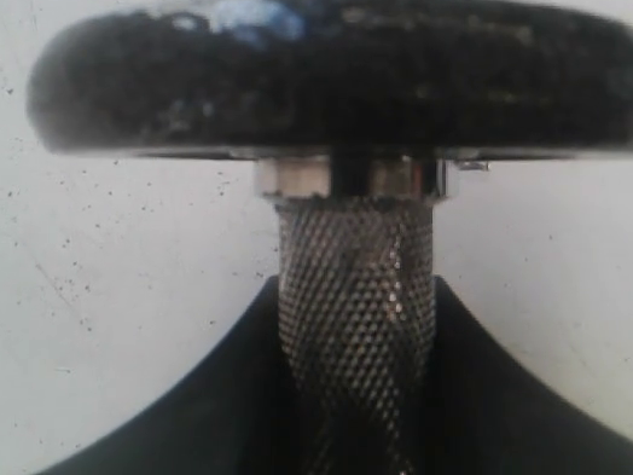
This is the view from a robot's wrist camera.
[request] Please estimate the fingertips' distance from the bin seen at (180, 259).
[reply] No bin in this image
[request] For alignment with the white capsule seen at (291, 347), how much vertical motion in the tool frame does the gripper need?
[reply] No white capsule in view
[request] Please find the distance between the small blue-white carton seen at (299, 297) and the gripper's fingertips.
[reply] Not in this picture
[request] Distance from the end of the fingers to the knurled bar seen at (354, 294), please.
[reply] Around 4.1 cm
